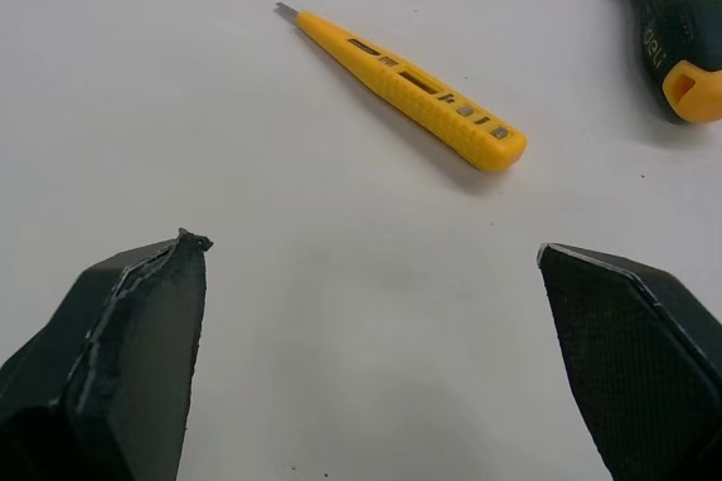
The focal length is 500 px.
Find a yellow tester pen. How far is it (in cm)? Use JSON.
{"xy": [475, 132], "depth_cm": 16.7}
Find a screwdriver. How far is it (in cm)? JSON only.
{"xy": [691, 34], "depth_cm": 18.1}
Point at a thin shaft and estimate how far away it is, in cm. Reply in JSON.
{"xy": [282, 9], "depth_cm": 23.5}
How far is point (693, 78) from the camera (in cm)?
17.4
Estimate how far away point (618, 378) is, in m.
0.073
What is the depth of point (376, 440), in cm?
11.9
